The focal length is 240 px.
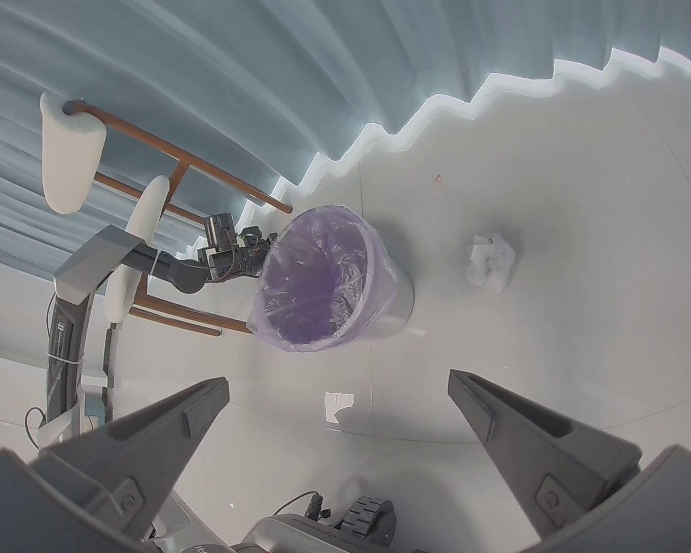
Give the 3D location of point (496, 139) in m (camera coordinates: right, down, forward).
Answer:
(0.364, -0.320, 0.472)

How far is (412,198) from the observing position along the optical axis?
0.568 meters

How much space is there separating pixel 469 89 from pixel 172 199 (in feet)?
3.337

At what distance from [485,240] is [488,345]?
19.1 centimetres

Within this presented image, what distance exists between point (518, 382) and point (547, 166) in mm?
436

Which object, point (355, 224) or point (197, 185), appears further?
point (197, 185)

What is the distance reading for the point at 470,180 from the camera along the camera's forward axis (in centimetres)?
49.3

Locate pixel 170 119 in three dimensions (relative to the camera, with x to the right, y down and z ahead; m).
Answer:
(-0.512, -0.453, 0.526)

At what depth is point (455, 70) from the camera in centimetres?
43.3

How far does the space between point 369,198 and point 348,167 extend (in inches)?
6.26

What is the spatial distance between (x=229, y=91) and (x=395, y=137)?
0.486 metres

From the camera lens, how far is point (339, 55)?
0.387m

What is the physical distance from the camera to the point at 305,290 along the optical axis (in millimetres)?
407

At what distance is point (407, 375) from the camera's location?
471mm

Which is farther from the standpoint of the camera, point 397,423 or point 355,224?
point 397,423

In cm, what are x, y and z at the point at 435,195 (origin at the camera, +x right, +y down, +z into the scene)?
(21.2, -18.8, 53.5)

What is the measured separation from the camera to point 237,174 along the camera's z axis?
0.767 meters

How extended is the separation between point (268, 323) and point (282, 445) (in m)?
0.455

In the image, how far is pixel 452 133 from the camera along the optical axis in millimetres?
545

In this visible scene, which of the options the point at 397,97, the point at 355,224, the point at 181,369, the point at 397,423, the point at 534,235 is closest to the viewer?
the point at 355,224

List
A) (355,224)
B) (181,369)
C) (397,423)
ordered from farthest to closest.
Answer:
(181,369)
(397,423)
(355,224)

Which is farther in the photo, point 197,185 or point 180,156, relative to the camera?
point 197,185

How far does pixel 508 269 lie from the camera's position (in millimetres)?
394
